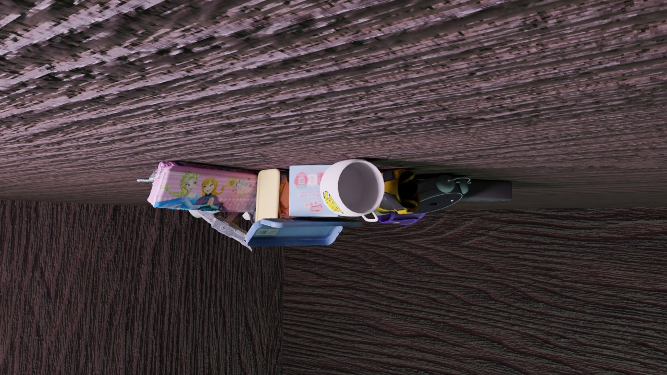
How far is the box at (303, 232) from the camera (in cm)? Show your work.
Edges: (250, 226), (361, 225)
Physical span ≈ 20.9 cm
Apparent span = √((361 − 250)² + (226 − 225)²) = 111 px
Focal length ≈ 480 px
Distance = focal length × physical span ÷ apparent span = 480 × 20.9 ÷ 111 = 90.4 cm
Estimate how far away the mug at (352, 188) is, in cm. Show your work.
Edges: (319, 188), (384, 188)
Physical span ≈ 10.8 cm
Apparent span = 384 − 319 = 65 px
Distance = focal length × physical span ÷ apparent span = 480 × 10.8 ÷ 65 = 79.8 cm
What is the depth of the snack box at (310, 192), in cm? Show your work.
Edges: (314, 165), (314, 217)
Physical span ≈ 9.8 cm
Apparent span = 217 − 165 = 52 px
Distance = focal length × physical span ÷ apparent span = 480 × 9.8 ÷ 52 = 90.5 cm
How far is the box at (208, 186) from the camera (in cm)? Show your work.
Edges: (151, 184), (256, 191)
Physical span ≈ 20.2 cm
Apparent span = √((256 − 151)² + (191 − 184)²) = 105 px
Distance = focal length × physical span ÷ apparent span = 480 × 20.2 ÷ 105 = 92.3 cm
